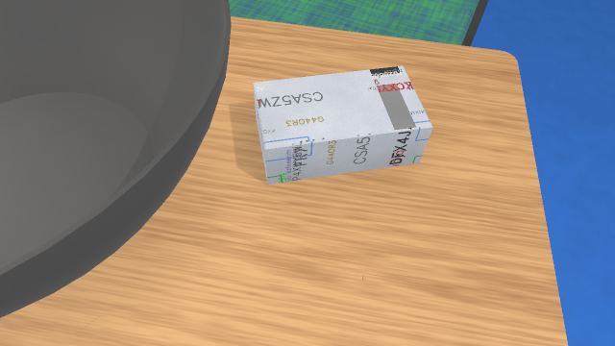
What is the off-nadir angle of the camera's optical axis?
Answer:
36°
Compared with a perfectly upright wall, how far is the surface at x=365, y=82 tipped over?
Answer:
90°
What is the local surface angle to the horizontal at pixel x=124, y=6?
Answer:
60°
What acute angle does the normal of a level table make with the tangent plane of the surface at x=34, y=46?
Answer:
37°
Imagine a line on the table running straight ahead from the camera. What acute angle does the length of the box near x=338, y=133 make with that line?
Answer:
77°
